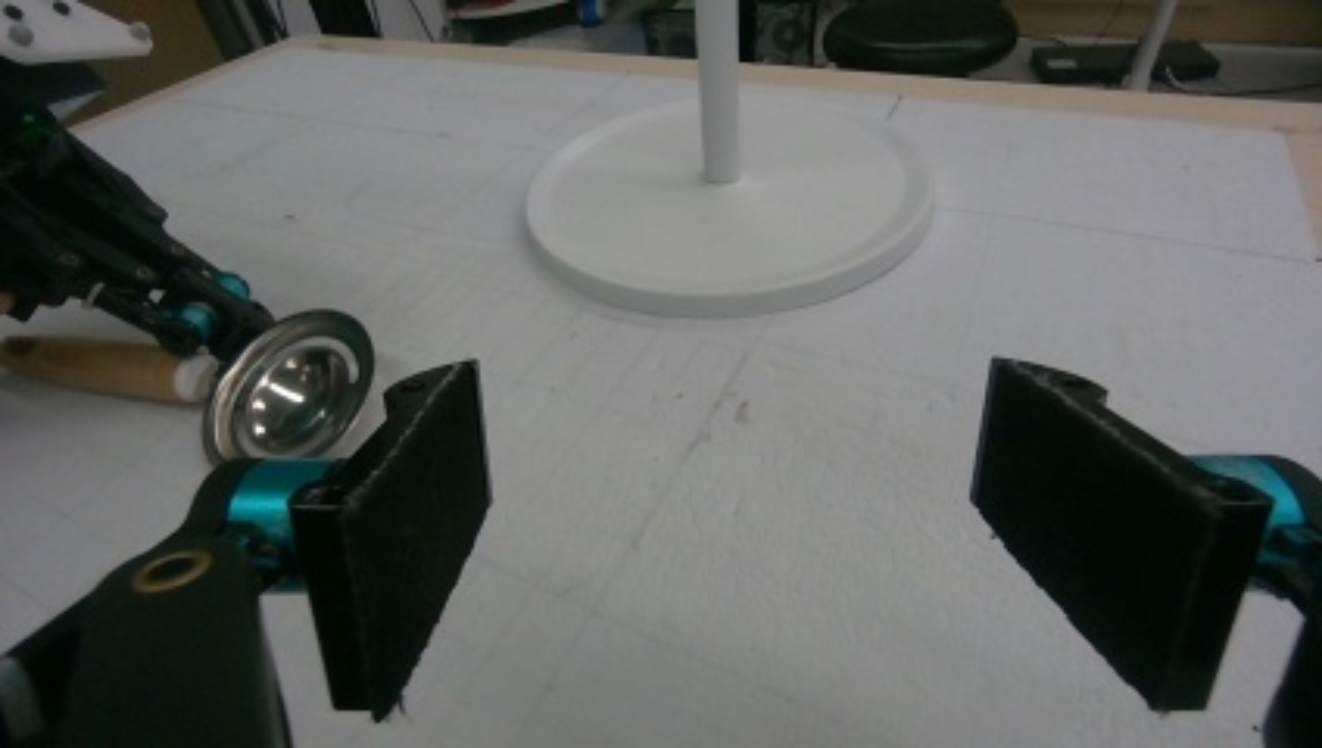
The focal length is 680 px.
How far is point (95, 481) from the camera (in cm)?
25.0
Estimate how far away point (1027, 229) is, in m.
0.308
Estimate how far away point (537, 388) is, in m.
0.263
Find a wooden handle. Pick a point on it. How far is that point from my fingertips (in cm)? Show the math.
Where the fingertips would meet: at (713, 413), depth ≈ 11.2 cm
Wooden handle: at (129, 369), depth ≈ 27.1 cm
Forward = object depth − fingertip depth = 27.1 − 11.2 = 15.9 cm
Right of the fingertips ≈ -22.3 cm
Down from the fingertips ≈ -0.8 cm
Straight-line distance = √(forward² + right² + down²) = √(15.9² + (-22.3)² + (-0.8)²) = 27.4 cm
